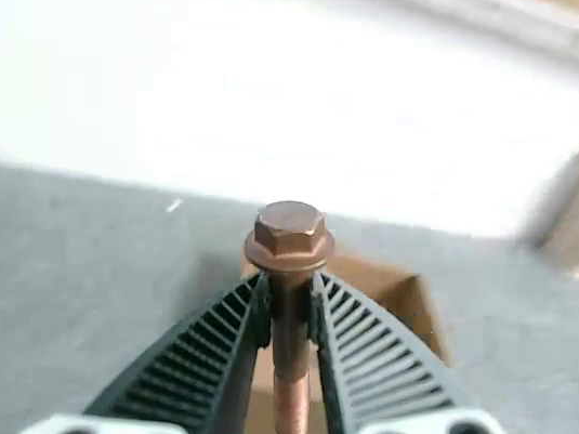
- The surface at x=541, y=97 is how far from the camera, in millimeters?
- The camera is 545 mm from the surface at x=541, y=97.
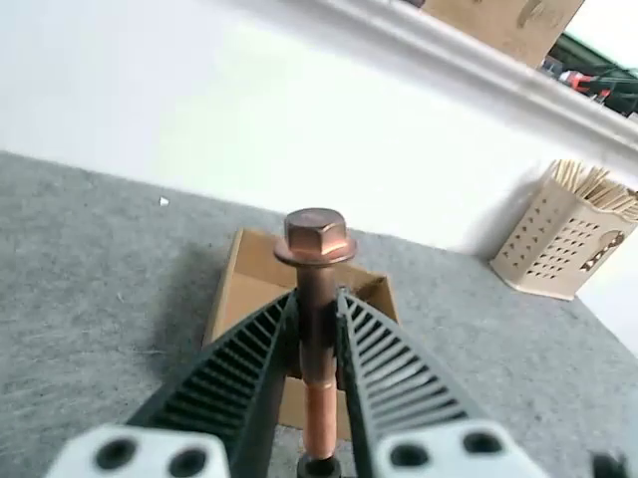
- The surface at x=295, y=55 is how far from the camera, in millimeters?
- The camera is 472 mm from the surface at x=295, y=55.
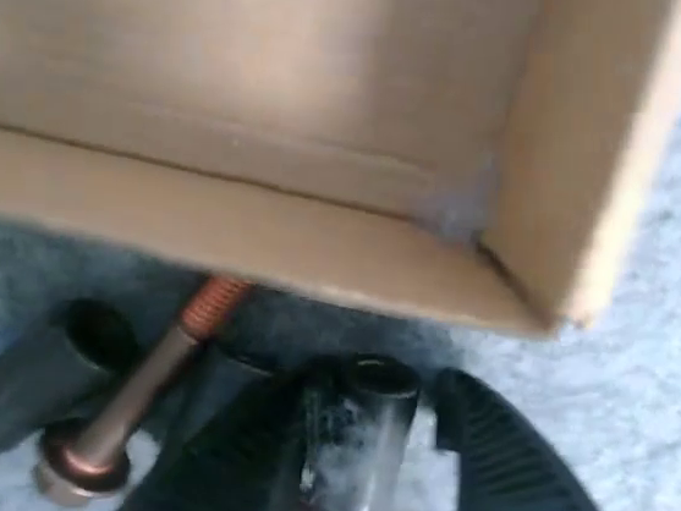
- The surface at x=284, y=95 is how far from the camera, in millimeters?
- The camera is 100 mm from the surface at x=284, y=95.
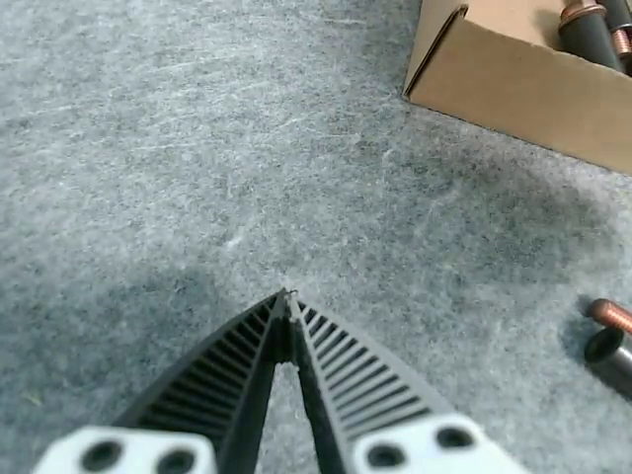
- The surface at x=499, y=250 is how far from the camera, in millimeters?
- The camera is 178 mm from the surface at x=499, y=250.
